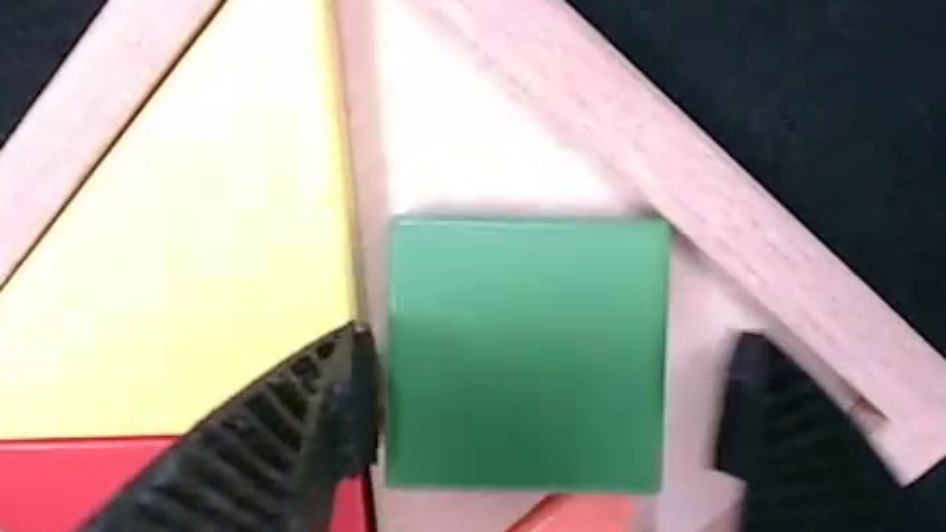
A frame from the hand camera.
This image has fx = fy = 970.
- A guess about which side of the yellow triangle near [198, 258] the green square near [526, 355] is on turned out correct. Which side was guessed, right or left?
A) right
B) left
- A
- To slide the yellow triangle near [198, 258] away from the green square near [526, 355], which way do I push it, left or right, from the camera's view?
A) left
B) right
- A
